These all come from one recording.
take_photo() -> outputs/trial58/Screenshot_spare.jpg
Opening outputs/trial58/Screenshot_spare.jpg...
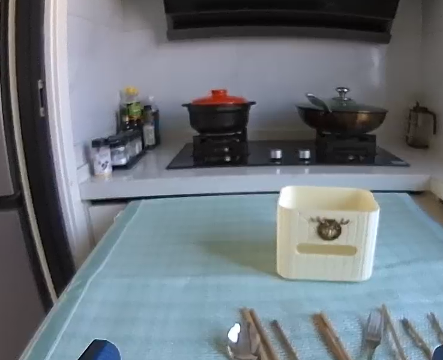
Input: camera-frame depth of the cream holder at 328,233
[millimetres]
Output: Approximately 539 millimeters.
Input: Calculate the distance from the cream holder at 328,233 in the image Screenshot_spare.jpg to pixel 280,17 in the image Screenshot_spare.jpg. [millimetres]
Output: Approximately 1032 millimeters.
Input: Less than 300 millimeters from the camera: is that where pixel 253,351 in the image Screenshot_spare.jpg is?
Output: No.
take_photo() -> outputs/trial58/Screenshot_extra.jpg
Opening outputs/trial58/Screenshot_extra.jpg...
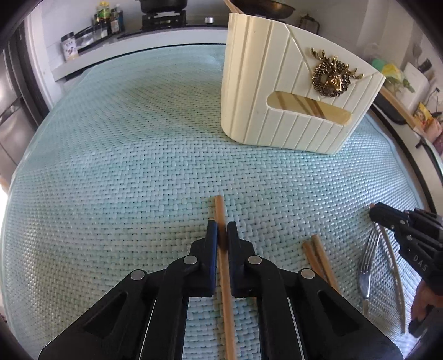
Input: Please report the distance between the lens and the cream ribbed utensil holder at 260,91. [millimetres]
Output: Approximately 119 millimeters.
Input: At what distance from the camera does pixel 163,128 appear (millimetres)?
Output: Approximately 177 millimeters.
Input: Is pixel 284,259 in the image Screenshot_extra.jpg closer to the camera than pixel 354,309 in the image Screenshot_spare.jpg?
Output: Yes.
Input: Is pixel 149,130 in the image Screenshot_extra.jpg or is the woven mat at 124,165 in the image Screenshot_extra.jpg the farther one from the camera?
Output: Pixel 149,130 in the image Screenshot_extra.jpg.
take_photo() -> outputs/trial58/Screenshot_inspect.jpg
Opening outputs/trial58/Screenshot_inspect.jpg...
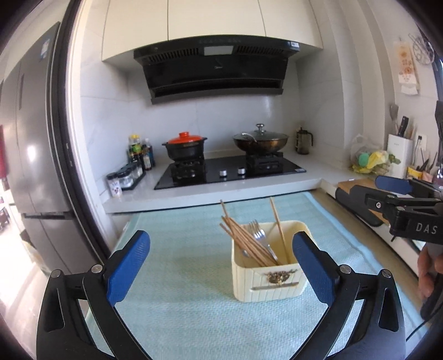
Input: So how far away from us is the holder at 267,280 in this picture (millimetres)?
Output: Approximately 255 millimeters.
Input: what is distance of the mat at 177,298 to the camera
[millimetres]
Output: Approximately 309 millimeters.
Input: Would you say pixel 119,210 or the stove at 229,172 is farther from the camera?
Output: The stove at 229,172.
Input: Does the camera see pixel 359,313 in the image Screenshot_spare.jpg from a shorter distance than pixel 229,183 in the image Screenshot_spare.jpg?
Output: Yes.
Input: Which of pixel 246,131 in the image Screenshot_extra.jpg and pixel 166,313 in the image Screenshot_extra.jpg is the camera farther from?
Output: Pixel 246,131 in the image Screenshot_extra.jpg.
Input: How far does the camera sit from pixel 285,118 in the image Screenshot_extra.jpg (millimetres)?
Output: Approximately 138 millimeters.
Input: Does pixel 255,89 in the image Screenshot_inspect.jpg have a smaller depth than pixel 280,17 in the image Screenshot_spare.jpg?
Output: Yes.
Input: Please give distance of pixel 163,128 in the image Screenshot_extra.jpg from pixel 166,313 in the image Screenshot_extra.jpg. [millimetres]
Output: Approximately 175 millimeters.
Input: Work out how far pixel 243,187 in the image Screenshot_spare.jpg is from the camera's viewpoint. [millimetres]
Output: Approximately 987 millimeters.
